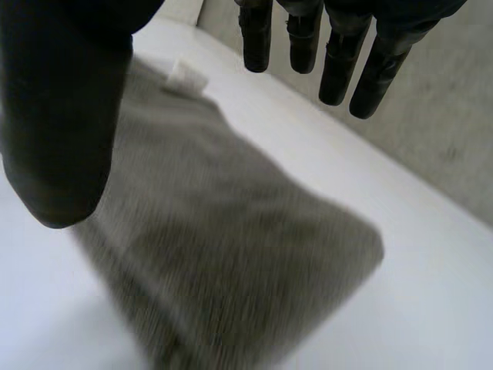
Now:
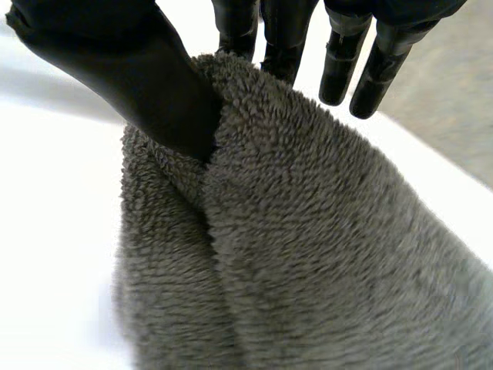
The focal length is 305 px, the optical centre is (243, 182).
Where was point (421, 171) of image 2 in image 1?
[245, 83]
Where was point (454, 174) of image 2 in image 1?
[273, 85]
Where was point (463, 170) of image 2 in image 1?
[282, 83]
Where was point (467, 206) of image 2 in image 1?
[276, 104]
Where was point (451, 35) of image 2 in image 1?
out of view
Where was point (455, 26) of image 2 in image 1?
out of view
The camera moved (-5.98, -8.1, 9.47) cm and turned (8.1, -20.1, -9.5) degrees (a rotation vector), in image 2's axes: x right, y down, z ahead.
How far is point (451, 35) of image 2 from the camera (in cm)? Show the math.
Same point in image 1: out of view, so can't triangulate
Estimated depth: about 66.0 cm
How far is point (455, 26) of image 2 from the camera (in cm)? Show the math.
Same point in image 1: out of view, so can't triangulate
Estimated depth: about 65.3 cm
